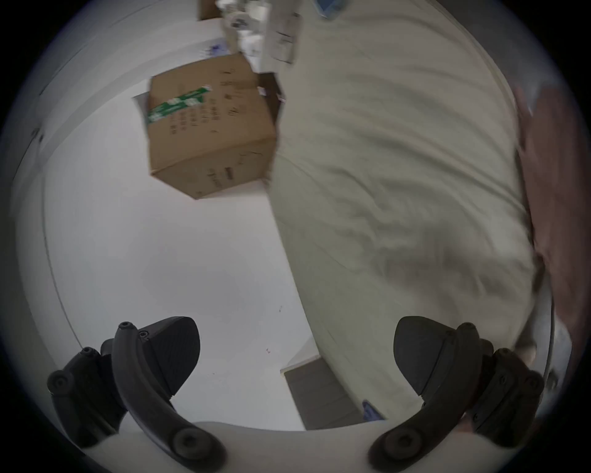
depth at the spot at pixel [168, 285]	99.4 centimetres
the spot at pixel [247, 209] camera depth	113.8 centimetres
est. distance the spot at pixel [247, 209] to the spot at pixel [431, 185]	110.1 centimetres
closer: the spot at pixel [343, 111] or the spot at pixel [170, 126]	the spot at pixel [343, 111]
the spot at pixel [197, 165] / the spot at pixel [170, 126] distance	19.6 centimetres
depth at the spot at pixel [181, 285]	102.4 centimetres
